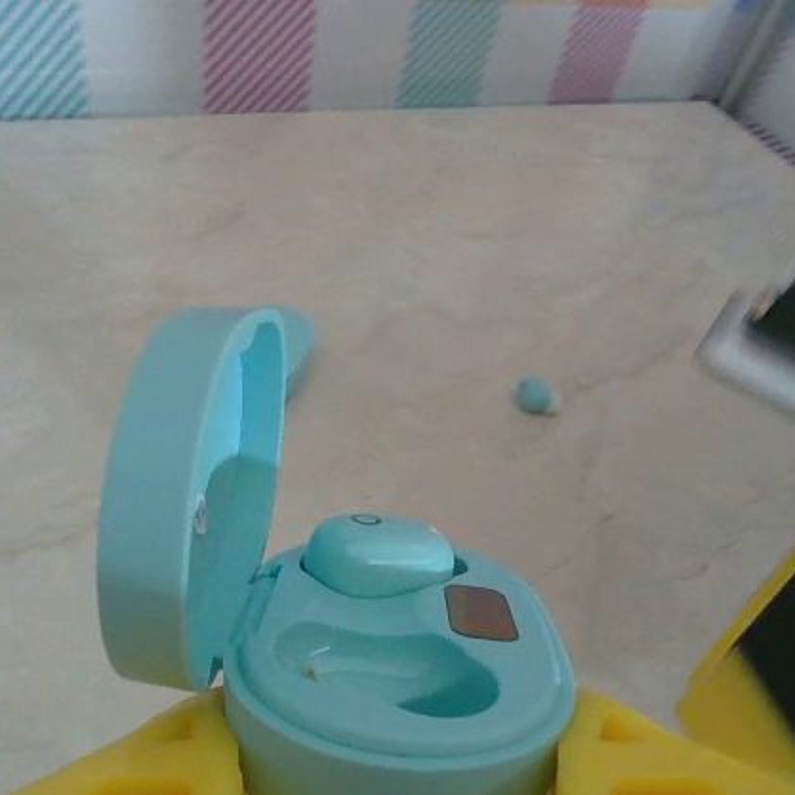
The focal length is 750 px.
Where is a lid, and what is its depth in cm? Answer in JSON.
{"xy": [191, 471], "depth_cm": 6.3}
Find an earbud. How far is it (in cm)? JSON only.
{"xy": [361, 553], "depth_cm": 9.8}
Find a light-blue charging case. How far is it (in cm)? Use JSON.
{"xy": [399, 685], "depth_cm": 8.4}
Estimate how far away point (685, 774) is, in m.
0.068
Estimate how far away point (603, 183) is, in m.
0.631
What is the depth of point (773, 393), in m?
0.197
